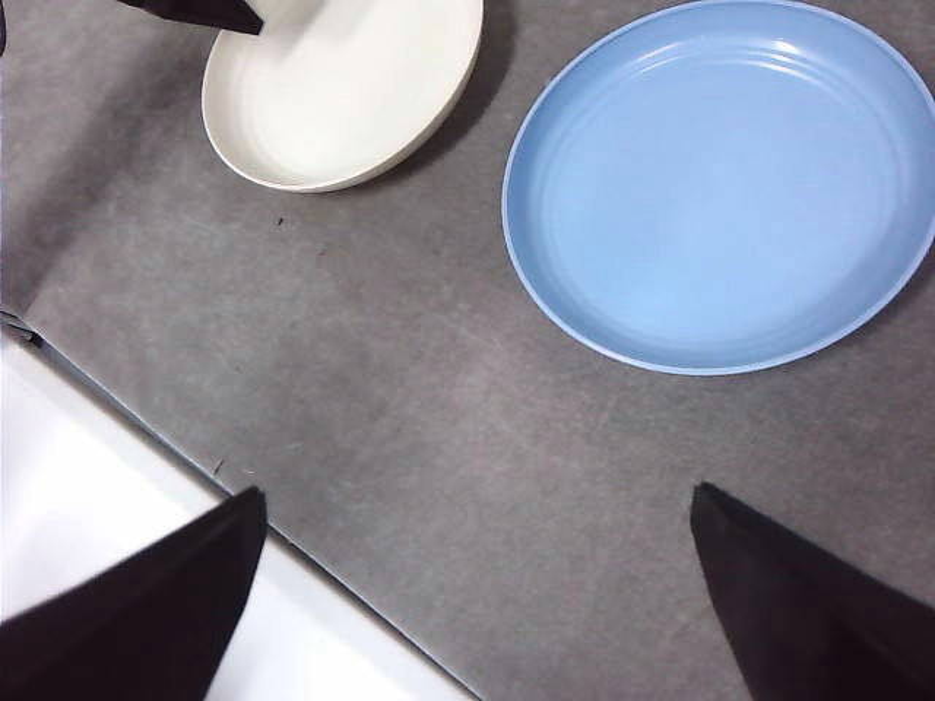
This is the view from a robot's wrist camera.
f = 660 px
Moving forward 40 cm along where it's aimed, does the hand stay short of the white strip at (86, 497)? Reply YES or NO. NO
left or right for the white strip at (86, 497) left
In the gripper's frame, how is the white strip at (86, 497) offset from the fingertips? 24.2 cm to the left, 16.1 cm down, 24.4 cm forward
